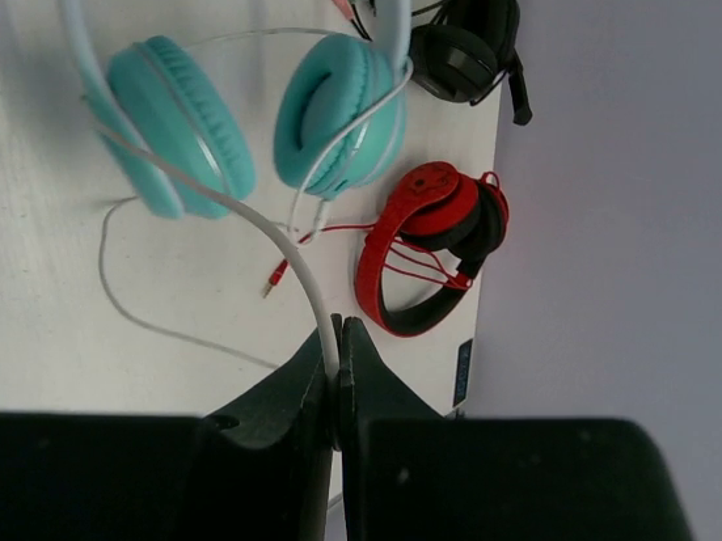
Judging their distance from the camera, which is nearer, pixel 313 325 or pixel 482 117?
pixel 313 325

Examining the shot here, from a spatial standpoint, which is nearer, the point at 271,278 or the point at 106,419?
the point at 106,419

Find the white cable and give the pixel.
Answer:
(271, 225)

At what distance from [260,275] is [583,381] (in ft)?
1.432

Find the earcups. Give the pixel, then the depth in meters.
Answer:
(181, 121), 0.227 meters

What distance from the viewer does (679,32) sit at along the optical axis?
0.463m

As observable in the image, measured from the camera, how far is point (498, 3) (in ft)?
1.485

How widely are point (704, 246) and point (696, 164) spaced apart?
0.082 metres

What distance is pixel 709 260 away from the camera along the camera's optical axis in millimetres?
499

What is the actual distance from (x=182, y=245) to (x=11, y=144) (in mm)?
127

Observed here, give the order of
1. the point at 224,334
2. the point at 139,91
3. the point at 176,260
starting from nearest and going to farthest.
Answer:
the point at 139,91
the point at 176,260
the point at 224,334

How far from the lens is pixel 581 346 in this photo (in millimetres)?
629

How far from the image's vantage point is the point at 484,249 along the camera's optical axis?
1.785ft

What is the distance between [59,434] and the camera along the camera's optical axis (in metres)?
0.033

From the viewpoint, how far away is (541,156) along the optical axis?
1.955ft

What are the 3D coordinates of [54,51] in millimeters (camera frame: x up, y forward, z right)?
(126, 292, -177)

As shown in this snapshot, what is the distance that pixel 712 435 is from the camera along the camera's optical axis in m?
0.544

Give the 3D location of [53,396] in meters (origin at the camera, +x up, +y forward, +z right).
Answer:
(-0.087, 0.352, -0.212)

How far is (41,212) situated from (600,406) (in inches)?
24.34
